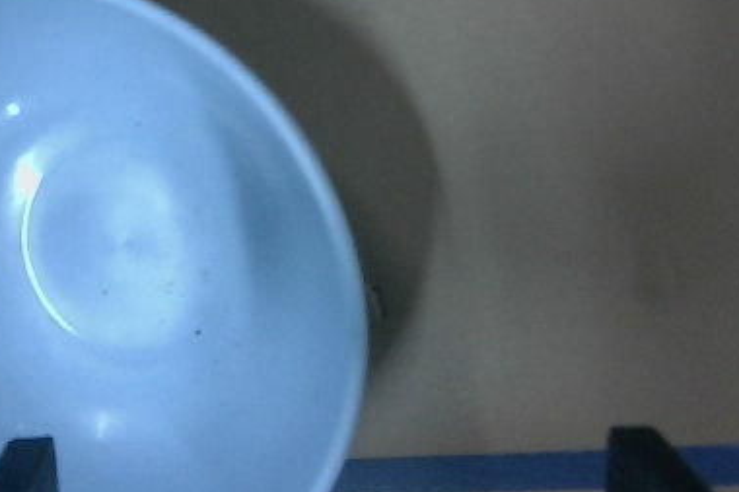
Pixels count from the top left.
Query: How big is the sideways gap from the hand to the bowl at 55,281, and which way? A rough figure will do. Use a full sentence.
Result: The lateral shift required before the jaws line up with the bowl at 55,281 is 6 centimetres left.
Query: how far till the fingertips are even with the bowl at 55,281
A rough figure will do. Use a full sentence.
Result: Measured along the approach axis, the fingertips are short of the bowl at 55,281 by 7 centimetres.
